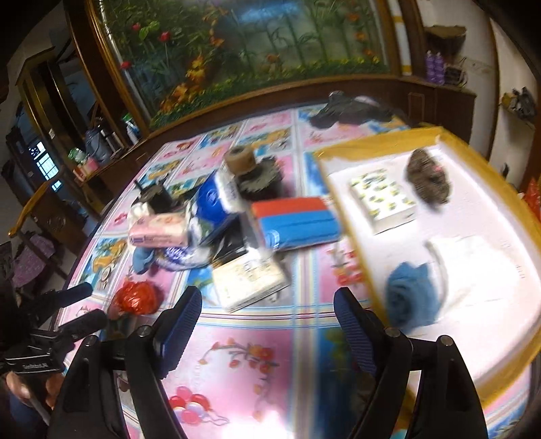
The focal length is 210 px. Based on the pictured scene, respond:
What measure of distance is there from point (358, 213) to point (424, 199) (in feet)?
0.303

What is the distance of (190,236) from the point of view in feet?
0.754

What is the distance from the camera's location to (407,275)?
121 mm

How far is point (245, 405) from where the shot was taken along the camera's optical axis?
0.126 metres

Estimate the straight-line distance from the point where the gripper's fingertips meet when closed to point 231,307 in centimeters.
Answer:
6.9

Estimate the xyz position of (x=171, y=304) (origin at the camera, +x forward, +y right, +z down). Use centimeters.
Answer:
(21.5, -11.3, 8.4)

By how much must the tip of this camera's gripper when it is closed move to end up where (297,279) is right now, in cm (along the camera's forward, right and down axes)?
(6.7, 2.8, 0.8)

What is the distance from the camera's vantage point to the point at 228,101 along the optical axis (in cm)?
109.9

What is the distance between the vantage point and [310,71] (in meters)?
0.965

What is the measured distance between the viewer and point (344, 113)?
1.234 ft

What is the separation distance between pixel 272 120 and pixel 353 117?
0.777 ft

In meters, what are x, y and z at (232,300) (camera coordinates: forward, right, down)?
(0.180, -0.031, 0.061)

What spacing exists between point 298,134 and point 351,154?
0.612 feet

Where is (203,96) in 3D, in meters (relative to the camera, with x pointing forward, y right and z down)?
(1.127, -0.433, -0.925)

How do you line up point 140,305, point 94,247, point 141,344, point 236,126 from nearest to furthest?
1. point 141,344
2. point 140,305
3. point 94,247
4. point 236,126

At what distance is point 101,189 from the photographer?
5.337 ft

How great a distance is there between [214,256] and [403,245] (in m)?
0.203

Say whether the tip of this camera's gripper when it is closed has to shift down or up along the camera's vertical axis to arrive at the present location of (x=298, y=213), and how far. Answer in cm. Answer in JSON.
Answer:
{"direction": "up", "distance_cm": 5.6}

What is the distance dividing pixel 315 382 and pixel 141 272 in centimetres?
24.0

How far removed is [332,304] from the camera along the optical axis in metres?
0.169

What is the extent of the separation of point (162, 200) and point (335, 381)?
33.3 centimetres

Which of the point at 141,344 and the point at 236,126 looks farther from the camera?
the point at 236,126

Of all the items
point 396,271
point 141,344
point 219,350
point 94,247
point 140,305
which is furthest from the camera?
point 94,247

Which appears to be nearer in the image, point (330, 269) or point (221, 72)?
point (330, 269)

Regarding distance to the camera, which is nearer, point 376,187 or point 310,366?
point 310,366

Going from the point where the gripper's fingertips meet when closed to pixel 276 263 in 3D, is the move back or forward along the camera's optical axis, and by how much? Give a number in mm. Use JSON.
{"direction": "forward", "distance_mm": 68}

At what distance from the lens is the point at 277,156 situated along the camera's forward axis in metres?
0.367
